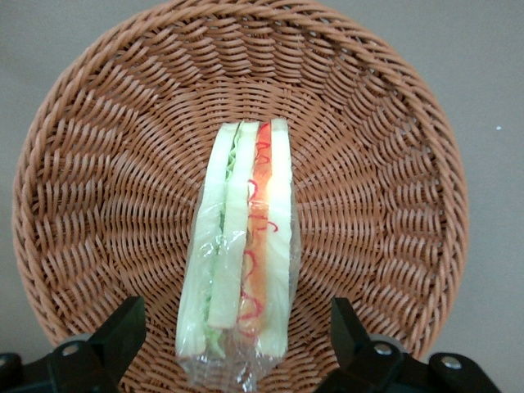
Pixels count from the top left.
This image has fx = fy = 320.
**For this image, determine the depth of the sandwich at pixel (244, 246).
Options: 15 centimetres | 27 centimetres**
15 centimetres

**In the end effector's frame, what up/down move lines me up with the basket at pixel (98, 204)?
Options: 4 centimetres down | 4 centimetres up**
4 centimetres up

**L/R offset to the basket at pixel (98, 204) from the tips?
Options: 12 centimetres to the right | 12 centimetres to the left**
12 centimetres to the left

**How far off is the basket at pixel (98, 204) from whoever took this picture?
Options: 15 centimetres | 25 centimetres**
25 centimetres

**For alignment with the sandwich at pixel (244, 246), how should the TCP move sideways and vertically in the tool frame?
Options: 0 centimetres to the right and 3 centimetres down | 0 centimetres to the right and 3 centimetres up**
0 centimetres to the right and 3 centimetres up

